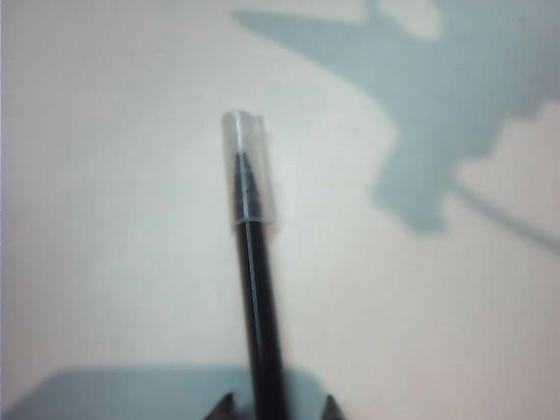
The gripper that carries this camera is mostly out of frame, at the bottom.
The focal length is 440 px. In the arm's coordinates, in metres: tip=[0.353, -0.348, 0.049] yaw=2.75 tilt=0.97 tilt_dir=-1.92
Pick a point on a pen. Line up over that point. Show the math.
Pen: at (257, 305)
Where the gripper would land: (282, 417)
Gap right in the picture ≈ -0.007 m
Gap up in the picture ≈ 0.025 m
Picture right, in the arm's axes = (cos(yaw), sin(yaw)) = (cos(2.75), sin(2.75)) = (-0.924, 0.382)
Picture up, in the arm's axes = (-sin(yaw), cos(yaw)) = (-0.382, -0.924)
Move = gap right * picture right + gap up * picture up = -0.007 * (-0.924, 0.382) + 0.025 * (-0.382, -0.924) = (-0.003, -0.026) m
New position = tip + move = (0.353, -0.348) + (-0.003, -0.026) = (0.350, -0.374) m
Distance to move = sqrt((-0.003)^2 + (-0.026)^2) = 0.026 m
Lined up before the move (within 0.02 m)? 0.026 >= 0.02, so no
